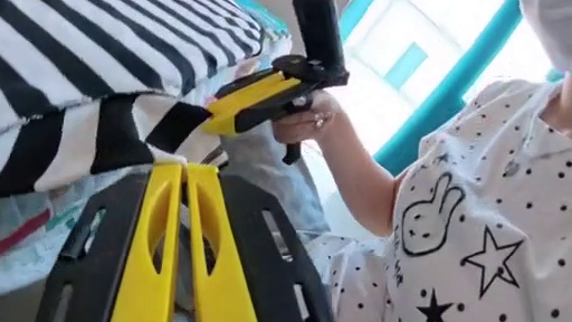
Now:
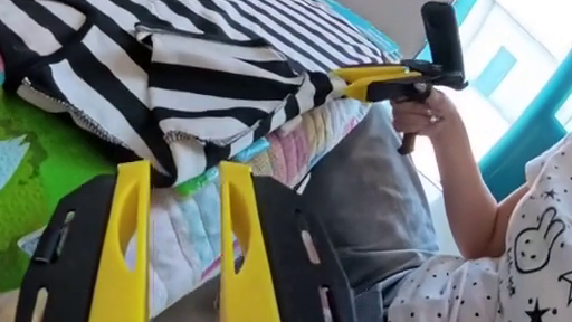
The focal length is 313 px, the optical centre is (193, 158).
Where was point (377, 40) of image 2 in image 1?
[260, 17]
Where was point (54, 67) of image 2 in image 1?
out of view
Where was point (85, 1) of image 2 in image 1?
out of view
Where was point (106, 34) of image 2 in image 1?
out of view
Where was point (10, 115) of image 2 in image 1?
out of view
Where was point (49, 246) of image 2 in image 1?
on the gripper
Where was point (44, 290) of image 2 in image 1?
on the gripper
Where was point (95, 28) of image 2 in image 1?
out of view
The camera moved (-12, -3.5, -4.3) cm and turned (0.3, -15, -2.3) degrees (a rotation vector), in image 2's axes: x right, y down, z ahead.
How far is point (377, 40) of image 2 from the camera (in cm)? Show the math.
In image 1: (260, 17)
Lens distortion: too large to triangulate
Depth by eye ≈ 78.7 cm
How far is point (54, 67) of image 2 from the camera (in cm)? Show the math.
In image 1: out of view, so can't triangulate
Depth by eye ≈ 27.3 cm
